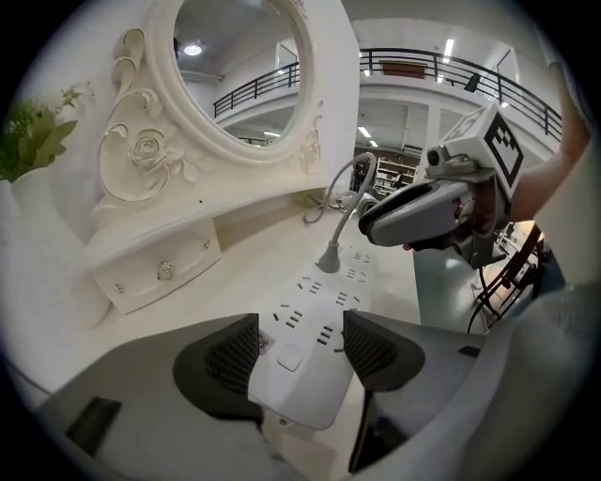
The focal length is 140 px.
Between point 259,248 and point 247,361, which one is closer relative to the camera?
point 247,361

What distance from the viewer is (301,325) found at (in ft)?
0.341

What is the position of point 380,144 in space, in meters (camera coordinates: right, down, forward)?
(2.758, -3.408, 4.006)

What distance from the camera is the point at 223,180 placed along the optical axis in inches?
10.74

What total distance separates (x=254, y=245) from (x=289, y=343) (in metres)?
0.196

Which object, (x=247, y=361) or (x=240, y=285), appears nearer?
(x=247, y=361)

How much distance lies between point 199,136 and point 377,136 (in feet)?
18.243

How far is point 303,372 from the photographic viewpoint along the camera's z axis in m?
0.074

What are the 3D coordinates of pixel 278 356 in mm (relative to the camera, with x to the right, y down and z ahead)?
(-17, 82, 83)

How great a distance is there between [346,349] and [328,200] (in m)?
0.434

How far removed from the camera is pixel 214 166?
24.5 cm

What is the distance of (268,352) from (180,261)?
15.4 cm

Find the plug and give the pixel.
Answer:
(329,258)

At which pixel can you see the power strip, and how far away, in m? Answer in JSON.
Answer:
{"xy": [319, 302], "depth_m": 0.121}

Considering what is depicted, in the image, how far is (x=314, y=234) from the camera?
31.5 centimetres

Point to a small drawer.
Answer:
(161, 273)

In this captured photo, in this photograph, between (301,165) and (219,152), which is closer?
(219,152)

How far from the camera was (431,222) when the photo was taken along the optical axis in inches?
3.59

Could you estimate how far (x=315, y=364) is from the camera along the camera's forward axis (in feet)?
0.260

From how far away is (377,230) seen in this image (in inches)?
4.86
